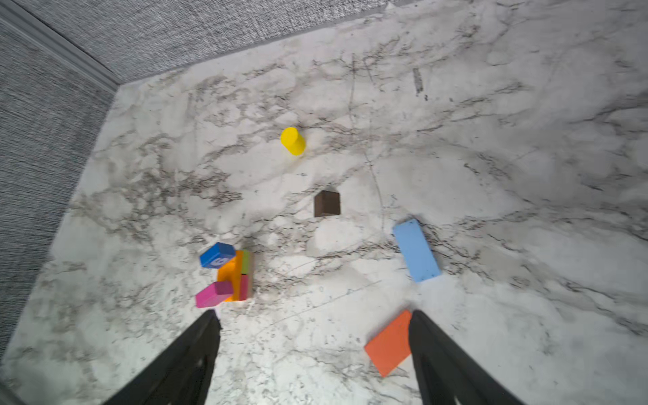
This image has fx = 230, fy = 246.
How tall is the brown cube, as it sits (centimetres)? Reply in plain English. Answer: It stands 1.9 cm high.
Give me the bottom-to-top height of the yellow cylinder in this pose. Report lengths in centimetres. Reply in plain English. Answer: It's 3.0 cm tall.
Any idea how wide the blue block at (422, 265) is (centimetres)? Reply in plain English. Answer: Somewhere near 2.8 cm.
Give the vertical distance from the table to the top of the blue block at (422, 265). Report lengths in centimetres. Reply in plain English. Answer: It reaches 1.5 cm.
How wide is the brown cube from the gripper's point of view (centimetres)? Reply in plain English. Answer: About 3.4 cm across.
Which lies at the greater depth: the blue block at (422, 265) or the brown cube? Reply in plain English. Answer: The more distant is the brown cube.
